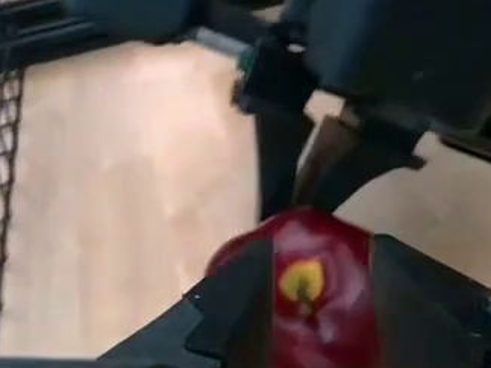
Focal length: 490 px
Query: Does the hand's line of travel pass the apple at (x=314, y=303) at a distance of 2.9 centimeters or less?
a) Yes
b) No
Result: a) Yes
